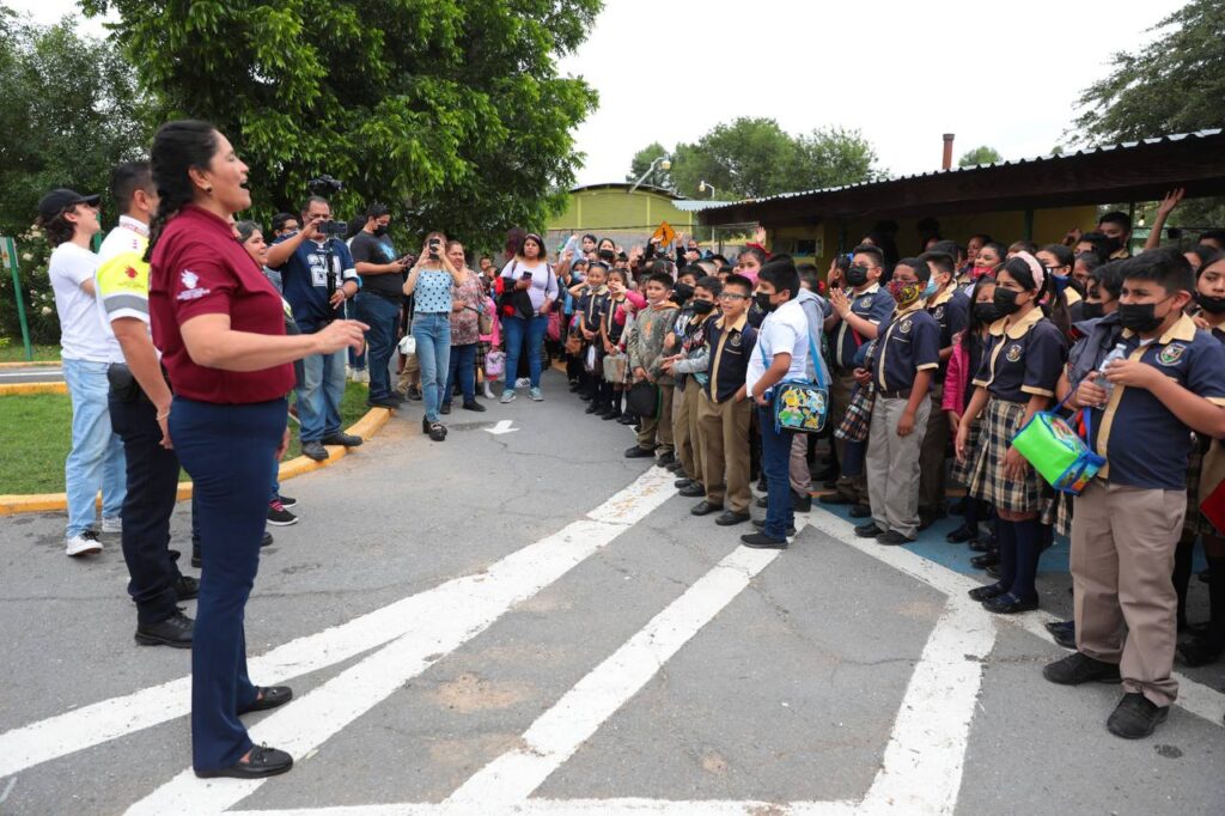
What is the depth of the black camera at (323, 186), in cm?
698.8
